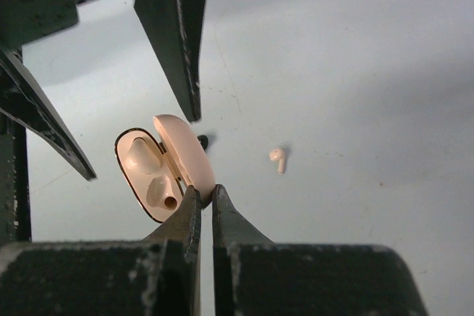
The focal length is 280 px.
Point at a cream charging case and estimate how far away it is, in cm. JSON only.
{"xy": [155, 164], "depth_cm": 14.7}
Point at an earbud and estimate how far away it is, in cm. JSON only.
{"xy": [277, 155], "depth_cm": 35.2}
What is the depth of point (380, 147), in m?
0.350
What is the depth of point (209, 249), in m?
0.072
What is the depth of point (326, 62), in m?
0.382
